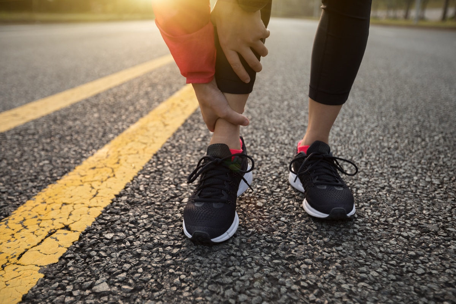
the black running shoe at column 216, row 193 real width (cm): 9.0
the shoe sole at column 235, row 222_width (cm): 8.7
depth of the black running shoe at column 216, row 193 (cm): 76.8
